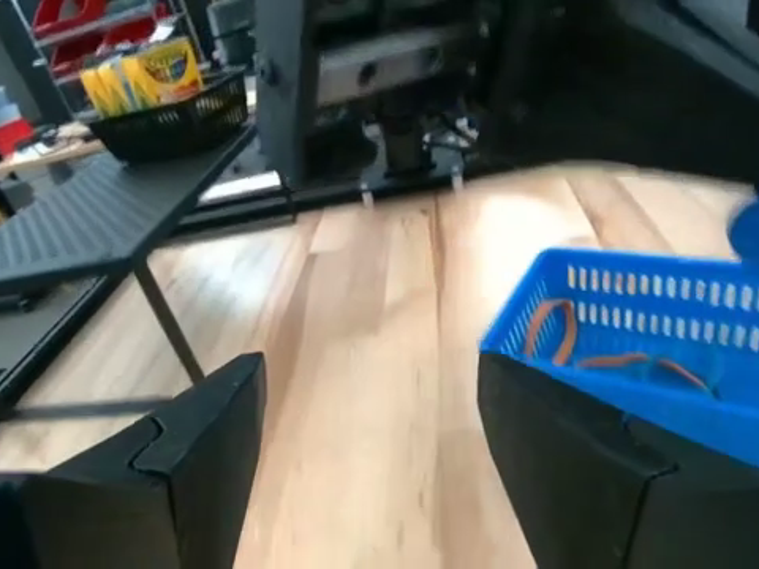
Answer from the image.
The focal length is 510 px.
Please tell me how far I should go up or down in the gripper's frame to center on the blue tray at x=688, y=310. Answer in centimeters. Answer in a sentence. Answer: The TCP, moving up or down in the end effector's frame to center on the blue tray at x=688, y=310, needs to go 5.9cm down.
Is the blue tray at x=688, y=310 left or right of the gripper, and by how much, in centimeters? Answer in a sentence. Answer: The off-center distance of the blue tray at x=688, y=310 from the gripper centerline is 20.3cm right.
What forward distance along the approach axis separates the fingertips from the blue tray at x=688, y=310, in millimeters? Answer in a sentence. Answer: Along where the gripper points, the separation between its tips and the blue tray at x=688, y=310 is 183mm.
